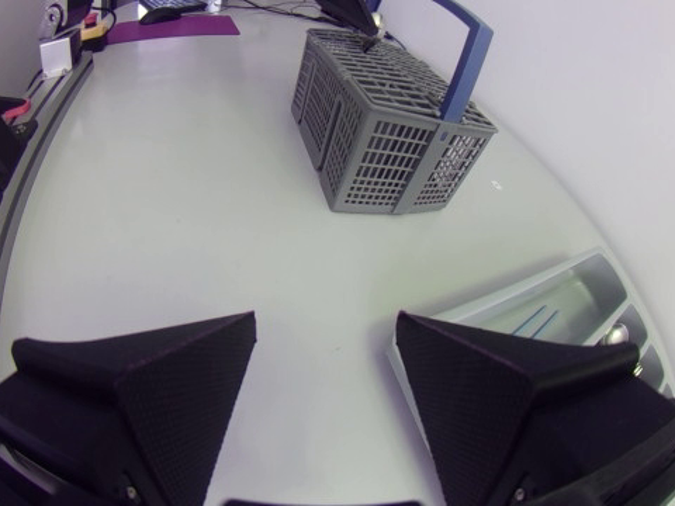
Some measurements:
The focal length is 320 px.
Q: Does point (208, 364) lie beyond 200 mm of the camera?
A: no
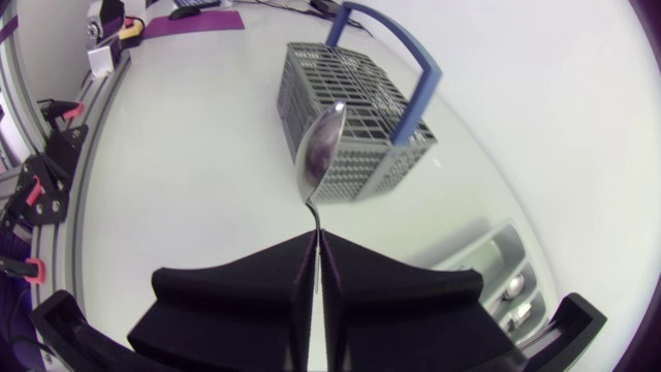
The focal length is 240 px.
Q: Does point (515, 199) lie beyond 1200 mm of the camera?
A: no
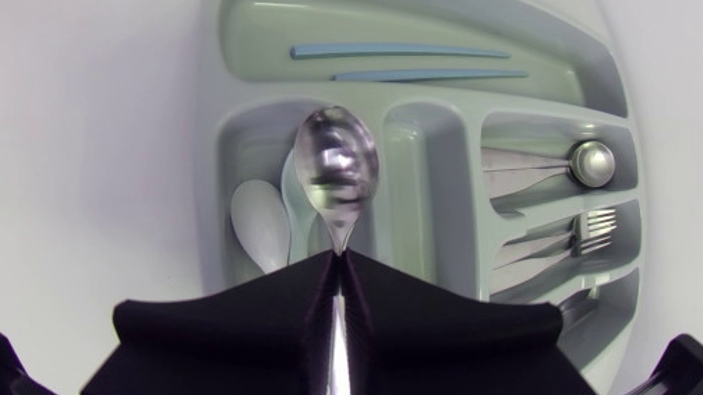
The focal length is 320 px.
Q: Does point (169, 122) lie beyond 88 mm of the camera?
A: yes
